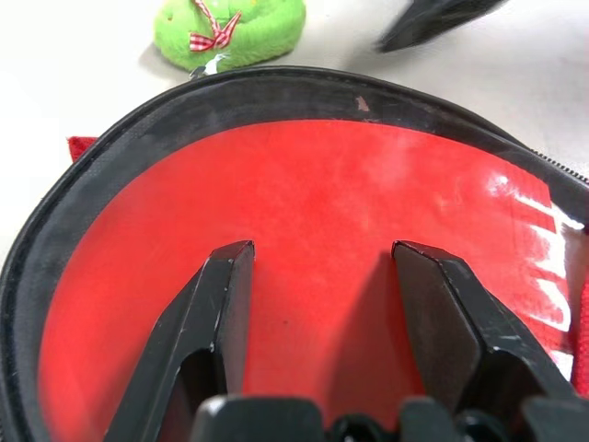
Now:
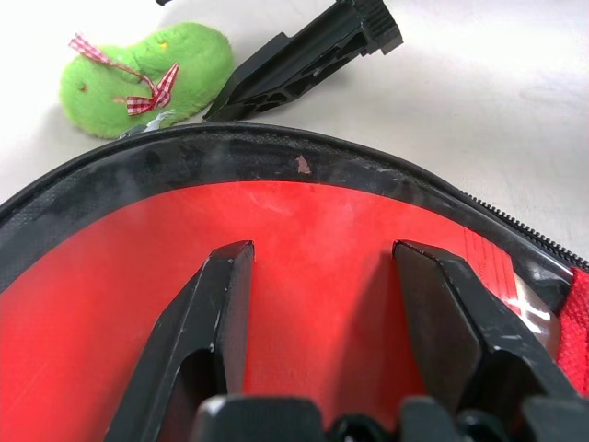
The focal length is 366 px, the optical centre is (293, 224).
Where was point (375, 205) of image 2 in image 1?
[425, 143]
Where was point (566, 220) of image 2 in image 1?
out of view
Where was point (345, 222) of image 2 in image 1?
[398, 155]
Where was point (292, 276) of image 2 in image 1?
[353, 196]
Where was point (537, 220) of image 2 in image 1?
[573, 161]
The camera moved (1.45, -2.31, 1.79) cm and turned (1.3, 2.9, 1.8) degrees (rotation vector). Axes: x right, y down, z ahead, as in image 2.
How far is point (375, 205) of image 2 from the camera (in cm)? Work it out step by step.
In image 1: (425, 143)
Lens distortion: small
Without the rotation = (425, 143) rotated by (-1.3, -2.9, -1.8) degrees = (401, 149)
Parallax in y = 149 - 205 = -56 px
Pixels from centre = 149 - 224 = -75 px
Depth = (focal length * move down - pixels from centre * move ahead) / parallax = (366 * (-2.31) - (-75) * 1.79) / (-56) = (-845.46 - (-134.25)) / (-56) = -711.21 / (-56) = 12.7 cm
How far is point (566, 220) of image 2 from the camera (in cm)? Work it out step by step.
In image 1: out of view, so can't triangulate
Depth: about 12.6 cm
